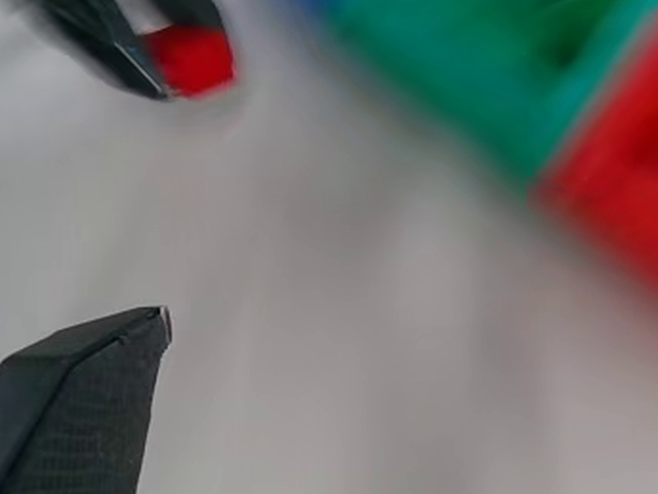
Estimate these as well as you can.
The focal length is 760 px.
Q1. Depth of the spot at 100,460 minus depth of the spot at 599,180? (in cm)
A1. about -14.2 cm

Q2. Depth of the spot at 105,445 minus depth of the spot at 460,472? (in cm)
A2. about -11.4 cm

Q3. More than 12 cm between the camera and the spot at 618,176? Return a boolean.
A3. true

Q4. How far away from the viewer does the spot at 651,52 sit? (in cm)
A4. about 21.1 cm

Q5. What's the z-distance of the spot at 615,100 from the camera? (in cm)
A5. about 21.7 cm

